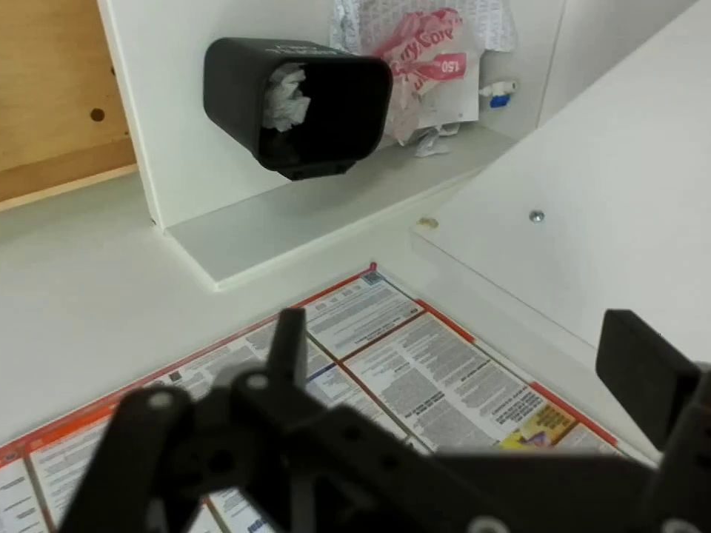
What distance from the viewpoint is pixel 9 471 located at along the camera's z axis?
0.47 metres

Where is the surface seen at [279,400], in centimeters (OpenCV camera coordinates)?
(-1.5, 2.7, 10.9)

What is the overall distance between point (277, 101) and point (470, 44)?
0.33 metres

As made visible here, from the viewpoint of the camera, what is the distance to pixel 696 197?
28.4 centimetres

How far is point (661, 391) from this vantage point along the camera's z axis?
0.426ft

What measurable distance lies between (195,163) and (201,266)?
0.15 meters

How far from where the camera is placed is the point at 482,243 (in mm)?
297

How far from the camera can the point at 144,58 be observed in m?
0.63

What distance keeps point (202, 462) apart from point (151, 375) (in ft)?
1.61

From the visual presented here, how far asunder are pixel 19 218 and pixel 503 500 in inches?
34.41

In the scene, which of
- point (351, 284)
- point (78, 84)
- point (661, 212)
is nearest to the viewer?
point (661, 212)

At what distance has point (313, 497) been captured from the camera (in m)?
0.10

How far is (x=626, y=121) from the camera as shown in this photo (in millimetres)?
327

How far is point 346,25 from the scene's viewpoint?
29.42 inches

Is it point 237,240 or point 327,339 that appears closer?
point 327,339

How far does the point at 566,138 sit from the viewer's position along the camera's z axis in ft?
1.08

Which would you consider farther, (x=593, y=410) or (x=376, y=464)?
(x=593, y=410)

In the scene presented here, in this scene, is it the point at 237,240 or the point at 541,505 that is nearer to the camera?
the point at 541,505

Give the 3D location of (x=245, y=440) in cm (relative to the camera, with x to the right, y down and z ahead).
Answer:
(-2.3, 3.6, 11.3)

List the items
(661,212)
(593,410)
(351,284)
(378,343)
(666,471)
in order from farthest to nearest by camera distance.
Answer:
(351,284), (378,343), (593,410), (661,212), (666,471)

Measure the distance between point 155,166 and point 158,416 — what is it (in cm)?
66.0

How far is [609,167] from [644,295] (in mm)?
87

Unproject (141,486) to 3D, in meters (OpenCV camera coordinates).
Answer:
(-0.034, 0.034, 0.085)
